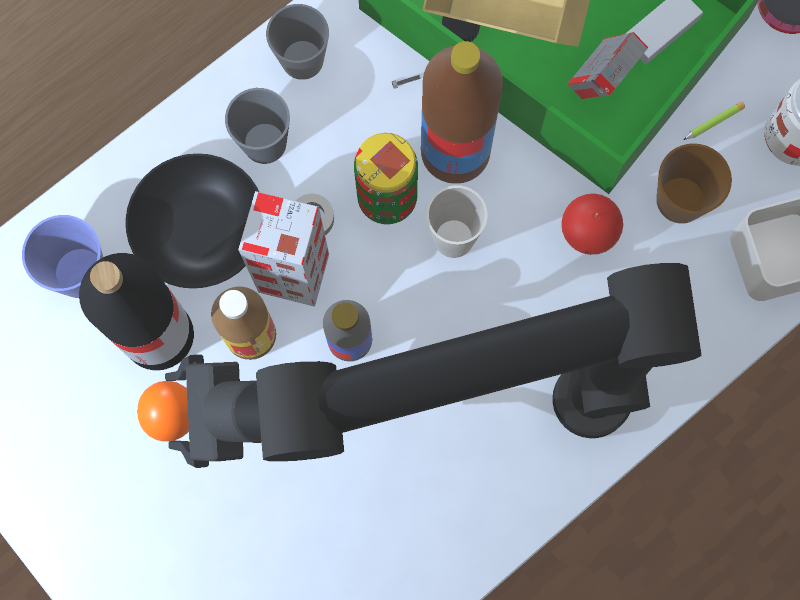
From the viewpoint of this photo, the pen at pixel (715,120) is 1.77 metres away.
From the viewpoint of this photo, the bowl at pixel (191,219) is 1.75 metres away.
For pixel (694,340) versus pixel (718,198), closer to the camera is pixel (694,340).
